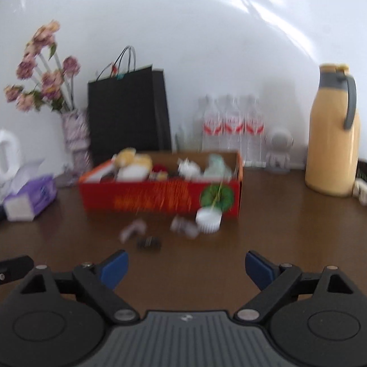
When you look at this picture and think about how far things are from the camera, which would you say is nearer, the black paper bag @ (128, 112) or the crumpled wrapper @ (184, 225)?
Answer:
the crumpled wrapper
Quick sanity check: the yellow thermos @ (333, 132) more than 16 cm out from the camera? Return a boolean.
Answer:
true
Compute the depth of the white ribbed cap @ (209, 218) in camera coordinates. I need it in cm.
Answer:
33.3 cm
Distance of the purple tissue box @ (30, 197) from the lens? I need it in cm.
Answer:
39.2 cm
In this picture, how far from the camera is the small black clip @ (149, 242)? I need it in cm.
Answer:
30.0 cm
the depth at the flower vase @ (75, 138)? I need it in cm.
Answer:
65.9 cm
50 cm: is the red cardboard box @ (141, 197) farther than that from the camera? Return a boolean.
Answer:
false
Let me check the distance from the crumpled wrapper @ (184, 225) to the yellow thermos @ (333, 132). I need it in cm.
Answer:
38.5 cm
